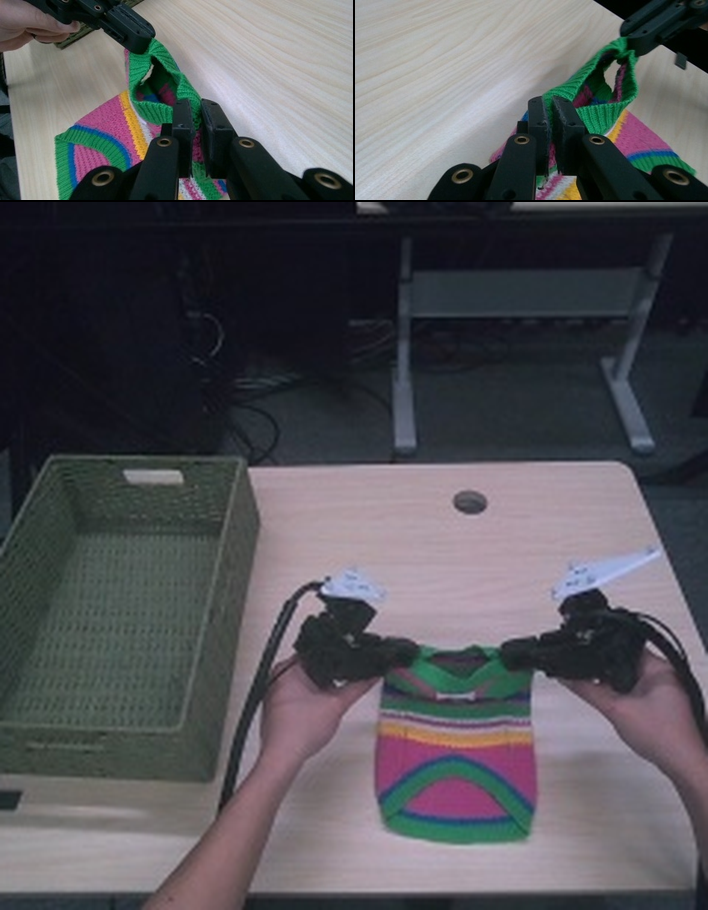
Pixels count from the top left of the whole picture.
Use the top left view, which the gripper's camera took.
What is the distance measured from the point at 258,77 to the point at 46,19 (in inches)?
8.64

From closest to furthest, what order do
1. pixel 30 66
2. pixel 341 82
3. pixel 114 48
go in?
pixel 341 82, pixel 114 48, pixel 30 66

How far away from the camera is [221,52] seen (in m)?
0.244

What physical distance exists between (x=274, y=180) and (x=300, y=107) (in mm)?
171

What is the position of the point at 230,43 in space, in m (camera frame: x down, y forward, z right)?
(-0.077, 0.247, 0.074)

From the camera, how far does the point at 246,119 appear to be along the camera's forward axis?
0.193m

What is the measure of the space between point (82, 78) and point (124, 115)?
0.379ft

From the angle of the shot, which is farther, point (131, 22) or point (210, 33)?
point (210, 33)

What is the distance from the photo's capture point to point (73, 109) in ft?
0.834

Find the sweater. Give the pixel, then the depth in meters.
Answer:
[108, 125], 0.218 meters

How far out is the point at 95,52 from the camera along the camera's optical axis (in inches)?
12.01

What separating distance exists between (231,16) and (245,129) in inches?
6.97

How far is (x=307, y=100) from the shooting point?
188 mm

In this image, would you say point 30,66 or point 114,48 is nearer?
point 114,48

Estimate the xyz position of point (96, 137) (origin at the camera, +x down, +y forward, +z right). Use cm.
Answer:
(4.5, 21.2, -9.3)

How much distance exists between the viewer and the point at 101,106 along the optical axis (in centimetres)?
23.4

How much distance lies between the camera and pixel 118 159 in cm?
19.5

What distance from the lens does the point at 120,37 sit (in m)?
0.156
